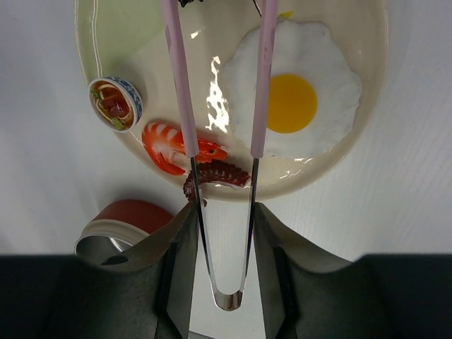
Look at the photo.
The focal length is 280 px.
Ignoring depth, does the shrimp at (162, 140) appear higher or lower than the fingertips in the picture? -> Higher
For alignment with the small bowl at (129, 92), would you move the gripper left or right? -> Left
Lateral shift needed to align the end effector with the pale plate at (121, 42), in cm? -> Left: 7.4 cm
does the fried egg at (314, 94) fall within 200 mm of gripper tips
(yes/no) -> Yes
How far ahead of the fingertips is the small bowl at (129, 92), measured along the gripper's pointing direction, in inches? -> Roughly 3.4 in
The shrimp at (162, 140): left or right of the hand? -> Left
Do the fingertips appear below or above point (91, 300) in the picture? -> Above
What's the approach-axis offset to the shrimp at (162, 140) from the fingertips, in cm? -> Roughly 7.7 cm
